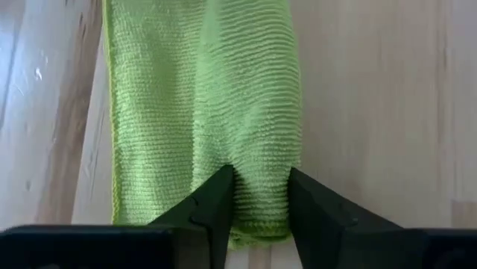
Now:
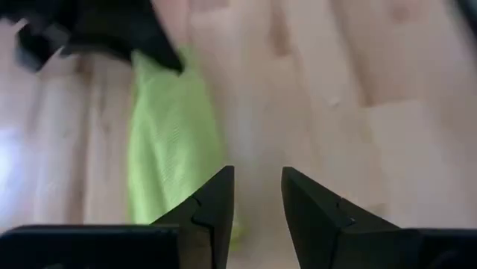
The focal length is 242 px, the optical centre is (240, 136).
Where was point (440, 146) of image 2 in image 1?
out of view
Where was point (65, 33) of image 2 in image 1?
moved
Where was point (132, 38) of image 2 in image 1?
moved
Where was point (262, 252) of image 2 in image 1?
hidden
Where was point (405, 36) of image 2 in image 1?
out of view
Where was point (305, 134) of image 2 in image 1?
[423, 69]
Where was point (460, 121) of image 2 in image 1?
out of view
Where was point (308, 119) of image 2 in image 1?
[433, 46]
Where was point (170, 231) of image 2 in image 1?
on the gripper
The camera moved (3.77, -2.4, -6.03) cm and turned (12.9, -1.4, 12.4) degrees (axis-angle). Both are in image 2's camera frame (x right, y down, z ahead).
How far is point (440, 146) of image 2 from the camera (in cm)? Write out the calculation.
Same point in image 1: out of view, so can't triangulate
Estimated depth ≈ 17.2 cm
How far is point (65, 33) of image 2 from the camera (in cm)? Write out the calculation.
Same point in image 1: it moved, so can't triangulate
Estimated depth ≈ 17.1 cm
